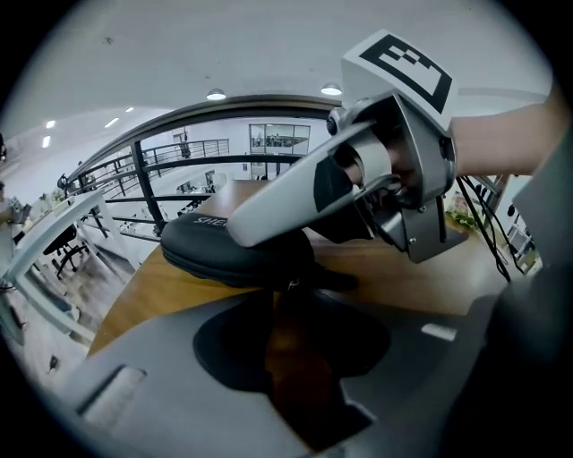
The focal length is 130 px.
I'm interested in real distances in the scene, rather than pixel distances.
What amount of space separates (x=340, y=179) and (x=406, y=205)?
0.060 metres

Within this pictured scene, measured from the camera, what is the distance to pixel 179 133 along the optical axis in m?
3.393

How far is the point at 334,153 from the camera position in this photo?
2.85 inches

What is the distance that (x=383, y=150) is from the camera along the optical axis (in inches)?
2.81

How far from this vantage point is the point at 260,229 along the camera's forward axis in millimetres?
90

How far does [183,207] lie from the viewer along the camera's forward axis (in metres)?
3.722

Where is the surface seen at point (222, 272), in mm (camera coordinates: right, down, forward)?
(-50, 35, 93)

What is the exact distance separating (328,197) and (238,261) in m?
0.074

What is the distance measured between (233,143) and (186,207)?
347.6 cm

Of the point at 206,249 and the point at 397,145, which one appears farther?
the point at 206,249

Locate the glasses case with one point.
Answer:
(201,241)

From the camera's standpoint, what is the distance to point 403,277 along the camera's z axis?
5.12 inches

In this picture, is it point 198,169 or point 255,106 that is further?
point 198,169

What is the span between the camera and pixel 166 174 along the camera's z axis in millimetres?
2888

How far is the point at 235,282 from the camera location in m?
0.096

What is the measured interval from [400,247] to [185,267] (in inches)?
7.39

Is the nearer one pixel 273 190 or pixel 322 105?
pixel 273 190

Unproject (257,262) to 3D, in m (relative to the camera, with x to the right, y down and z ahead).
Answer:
(-0.023, 0.026, 0.093)
